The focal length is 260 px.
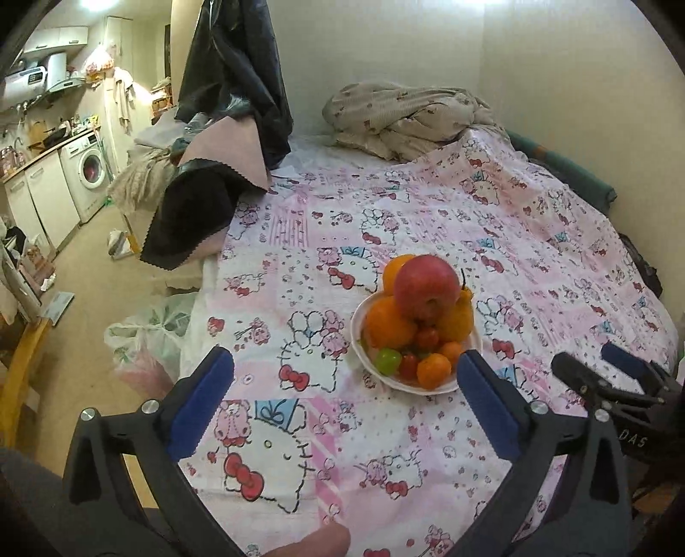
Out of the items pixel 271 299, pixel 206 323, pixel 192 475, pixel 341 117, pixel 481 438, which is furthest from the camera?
pixel 341 117

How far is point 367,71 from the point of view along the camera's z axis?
1.268 meters

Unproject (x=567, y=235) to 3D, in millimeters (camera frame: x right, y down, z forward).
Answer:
(687, -120, 588)

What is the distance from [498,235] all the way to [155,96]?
12.628 feet

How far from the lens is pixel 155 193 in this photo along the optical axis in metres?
0.606

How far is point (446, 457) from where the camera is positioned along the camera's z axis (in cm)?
24.0

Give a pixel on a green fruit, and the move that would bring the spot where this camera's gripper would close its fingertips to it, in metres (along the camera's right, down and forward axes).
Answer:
(388, 360), offset (0.055, 0.072, 0.183)

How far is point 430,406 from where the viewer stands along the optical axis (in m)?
0.297

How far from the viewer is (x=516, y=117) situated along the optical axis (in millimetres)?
1151

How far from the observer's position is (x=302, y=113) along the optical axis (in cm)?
136.4

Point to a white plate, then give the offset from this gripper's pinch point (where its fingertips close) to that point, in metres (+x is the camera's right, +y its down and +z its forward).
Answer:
[471,343], offset (0.194, 0.070, 0.229)

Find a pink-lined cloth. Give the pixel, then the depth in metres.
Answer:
(206, 189), 0.431 metres

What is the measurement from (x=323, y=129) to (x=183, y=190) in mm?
1296

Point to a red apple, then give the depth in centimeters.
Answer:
(426, 288), 28.4 centimeters

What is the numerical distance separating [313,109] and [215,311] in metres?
1.436

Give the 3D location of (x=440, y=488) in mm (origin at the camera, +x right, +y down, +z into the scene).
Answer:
(107, 237, 206)

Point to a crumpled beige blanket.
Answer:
(403,116)

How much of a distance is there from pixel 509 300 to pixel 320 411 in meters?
0.399

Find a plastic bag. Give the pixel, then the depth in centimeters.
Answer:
[146, 339], 58.3 centimeters

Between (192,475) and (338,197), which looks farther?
(338,197)

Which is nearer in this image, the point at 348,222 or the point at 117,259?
the point at 348,222

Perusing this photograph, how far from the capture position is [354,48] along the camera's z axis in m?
1.165

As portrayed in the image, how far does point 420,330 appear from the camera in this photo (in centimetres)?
33.1
